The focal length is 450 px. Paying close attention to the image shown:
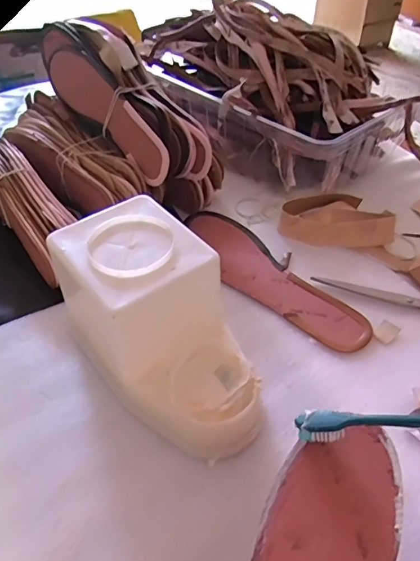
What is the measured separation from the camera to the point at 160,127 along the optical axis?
0.485 meters

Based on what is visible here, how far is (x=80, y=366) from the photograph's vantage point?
1.296 ft

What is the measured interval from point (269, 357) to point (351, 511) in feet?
0.530

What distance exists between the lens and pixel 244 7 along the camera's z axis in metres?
0.661

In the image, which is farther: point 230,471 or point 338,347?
point 338,347

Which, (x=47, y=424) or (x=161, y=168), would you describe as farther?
(x=161, y=168)

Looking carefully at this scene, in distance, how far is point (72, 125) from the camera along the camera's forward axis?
0.566m

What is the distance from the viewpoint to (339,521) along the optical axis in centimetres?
26.5

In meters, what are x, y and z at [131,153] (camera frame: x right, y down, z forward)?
(-0.090, -0.146, 0.511)

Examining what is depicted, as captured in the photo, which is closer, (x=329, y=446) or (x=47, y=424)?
(x=329, y=446)

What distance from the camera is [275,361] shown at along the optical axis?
0.410m

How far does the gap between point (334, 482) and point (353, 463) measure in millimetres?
19

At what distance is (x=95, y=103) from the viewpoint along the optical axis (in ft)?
1.747

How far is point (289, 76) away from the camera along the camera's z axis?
595mm

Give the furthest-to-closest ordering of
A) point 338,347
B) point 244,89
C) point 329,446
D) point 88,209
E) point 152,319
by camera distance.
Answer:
point 244,89 > point 88,209 > point 338,347 > point 152,319 > point 329,446

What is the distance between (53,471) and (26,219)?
258 mm

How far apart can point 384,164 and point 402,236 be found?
0.491ft

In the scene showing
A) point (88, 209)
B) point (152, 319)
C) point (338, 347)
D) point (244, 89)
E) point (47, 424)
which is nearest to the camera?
point (152, 319)

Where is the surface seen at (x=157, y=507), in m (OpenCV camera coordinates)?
(-0.037, 0.159, 0.315)

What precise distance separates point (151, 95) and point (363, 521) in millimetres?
462

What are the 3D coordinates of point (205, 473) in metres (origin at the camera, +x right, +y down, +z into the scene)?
(-0.004, 0.143, 0.332)

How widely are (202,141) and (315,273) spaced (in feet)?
0.618

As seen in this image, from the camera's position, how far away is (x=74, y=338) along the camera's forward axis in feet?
1.353
